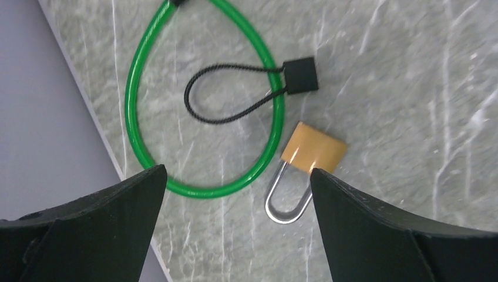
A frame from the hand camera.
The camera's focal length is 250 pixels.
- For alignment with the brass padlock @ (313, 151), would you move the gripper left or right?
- Right
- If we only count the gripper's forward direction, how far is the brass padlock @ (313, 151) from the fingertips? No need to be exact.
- ~8 cm
